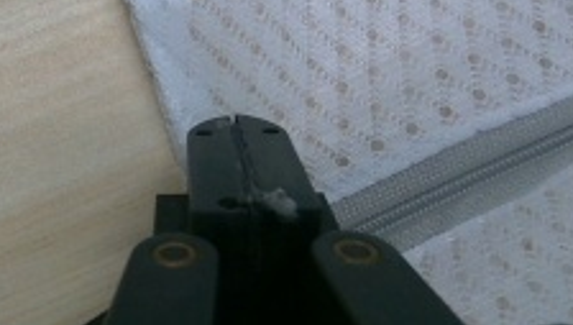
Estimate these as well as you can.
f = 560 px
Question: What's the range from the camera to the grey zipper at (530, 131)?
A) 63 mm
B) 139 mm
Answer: B

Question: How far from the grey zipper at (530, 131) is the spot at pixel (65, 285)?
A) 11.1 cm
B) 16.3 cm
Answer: A

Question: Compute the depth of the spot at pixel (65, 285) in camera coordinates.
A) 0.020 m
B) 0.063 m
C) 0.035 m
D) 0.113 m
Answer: D

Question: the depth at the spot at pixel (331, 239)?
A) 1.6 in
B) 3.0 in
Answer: B

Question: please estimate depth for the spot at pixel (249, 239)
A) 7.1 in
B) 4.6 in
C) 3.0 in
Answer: C

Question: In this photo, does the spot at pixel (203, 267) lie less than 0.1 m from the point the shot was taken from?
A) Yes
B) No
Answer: A

